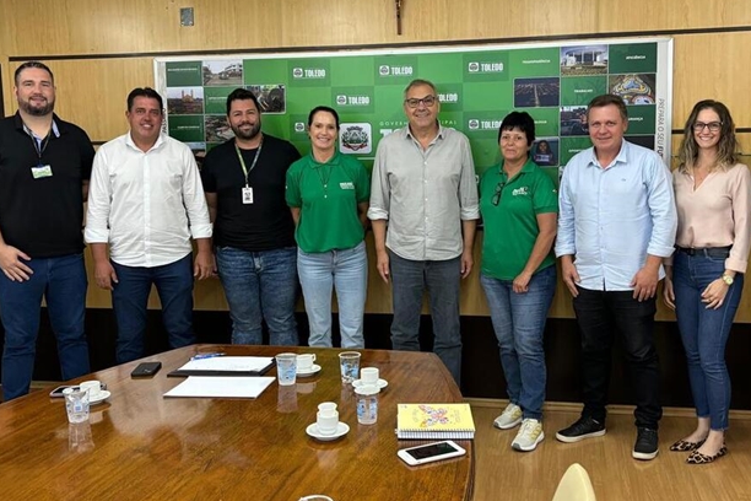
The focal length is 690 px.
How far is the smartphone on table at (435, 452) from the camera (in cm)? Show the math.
Edges: (400, 459), (462, 446)
Physical span ≈ 15.3 cm
Span in pixels = √((462 − 400)² + (459 − 446)²) = 63 px
Distance = focal length × physical span ÷ span in pixels = 690 × 15.3 ÷ 63 = 167.6 cm
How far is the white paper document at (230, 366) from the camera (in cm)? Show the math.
Edges: (181, 365), (273, 365)
Physical span ≈ 31.4 cm
Span in pixels = 273 − 181 = 92 px
Distance = focal length × physical span ÷ span in pixels = 690 × 31.4 ÷ 92 = 235.5 cm
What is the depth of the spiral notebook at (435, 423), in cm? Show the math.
Edges: (396, 421), (474, 421)
Physical span ≈ 20.1 cm
Span in pixels = 474 − 396 = 78 px
Distance = focal length × physical span ÷ span in pixels = 690 × 20.1 ÷ 78 = 177.8 cm
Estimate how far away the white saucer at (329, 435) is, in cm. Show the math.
Edges: (305, 432), (349, 430)
Physical span ≈ 11.2 cm
Span in pixels = √((349 − 305)² + (432 − 430)²) = 44 px
Distance = focal length × physical span ÷ span in pixels = 690 × 11.2 ÷ 44 = 175.6 cm
